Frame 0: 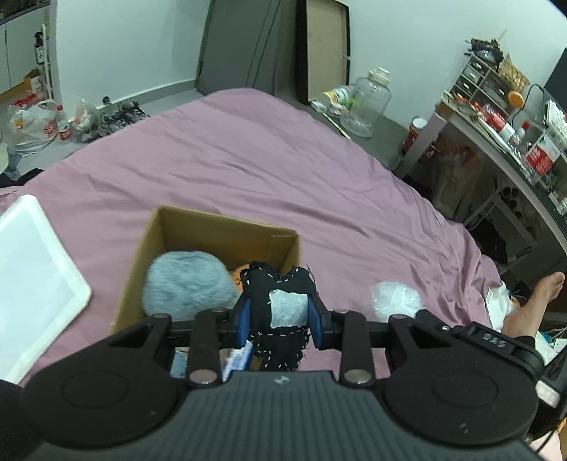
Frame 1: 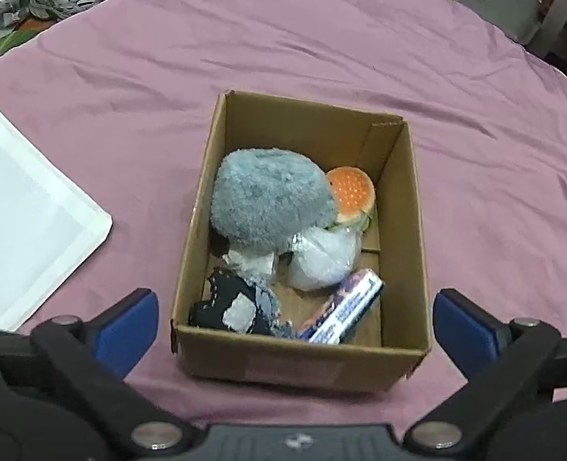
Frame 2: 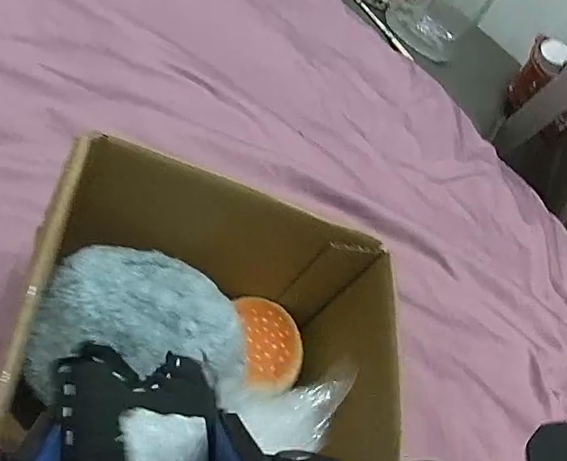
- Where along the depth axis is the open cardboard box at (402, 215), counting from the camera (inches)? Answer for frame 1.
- 13.7 inches
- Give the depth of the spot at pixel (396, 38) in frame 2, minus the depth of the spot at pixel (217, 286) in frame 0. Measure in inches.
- 21.8 inches
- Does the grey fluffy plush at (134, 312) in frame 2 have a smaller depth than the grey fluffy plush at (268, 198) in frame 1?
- yep
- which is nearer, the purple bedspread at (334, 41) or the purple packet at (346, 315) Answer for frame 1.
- the purple packet
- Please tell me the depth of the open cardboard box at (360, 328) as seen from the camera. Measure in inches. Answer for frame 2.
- 11.0 inches
